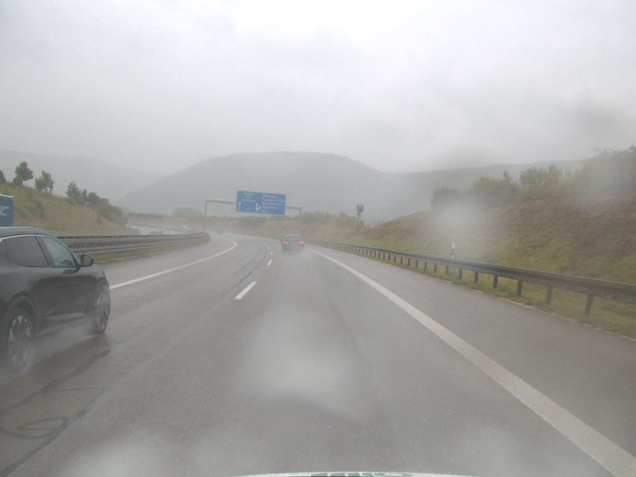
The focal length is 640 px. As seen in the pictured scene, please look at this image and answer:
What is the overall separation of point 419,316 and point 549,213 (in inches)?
899

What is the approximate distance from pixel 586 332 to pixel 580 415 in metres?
5.21

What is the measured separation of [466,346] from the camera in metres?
8.72

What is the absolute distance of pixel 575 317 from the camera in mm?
12455

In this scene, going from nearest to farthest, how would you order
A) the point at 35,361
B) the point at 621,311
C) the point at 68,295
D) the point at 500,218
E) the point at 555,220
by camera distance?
the point at 35,361 → the point at 68,295 → the point at 621,311 → the point at 555,220 → the point at 500,218

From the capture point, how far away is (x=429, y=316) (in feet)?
39.9

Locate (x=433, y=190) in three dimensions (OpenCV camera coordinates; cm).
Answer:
(1101, -437, 6069)

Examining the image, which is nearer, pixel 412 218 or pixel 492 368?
pixel 492 368

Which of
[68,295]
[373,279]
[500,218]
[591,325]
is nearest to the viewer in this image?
[68,295]

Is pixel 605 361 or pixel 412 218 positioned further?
pixel 412 218

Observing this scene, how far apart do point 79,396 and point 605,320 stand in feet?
30.5

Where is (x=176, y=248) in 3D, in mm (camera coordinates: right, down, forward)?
(-12967, 840, 59064)

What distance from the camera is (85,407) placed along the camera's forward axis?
5675mm

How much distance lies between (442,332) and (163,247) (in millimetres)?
43996

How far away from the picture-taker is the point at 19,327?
6.93 metres

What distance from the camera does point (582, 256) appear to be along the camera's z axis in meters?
22.2

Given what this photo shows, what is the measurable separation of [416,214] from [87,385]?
2565 inches

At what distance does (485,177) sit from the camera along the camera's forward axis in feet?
155

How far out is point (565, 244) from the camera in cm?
2541

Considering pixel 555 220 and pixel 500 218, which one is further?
pixel 500 218

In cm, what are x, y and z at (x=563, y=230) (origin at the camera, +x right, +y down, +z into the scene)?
(1056, -31, 2748)

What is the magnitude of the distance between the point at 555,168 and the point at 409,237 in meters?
21.2

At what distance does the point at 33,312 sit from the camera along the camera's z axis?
23.3 feet
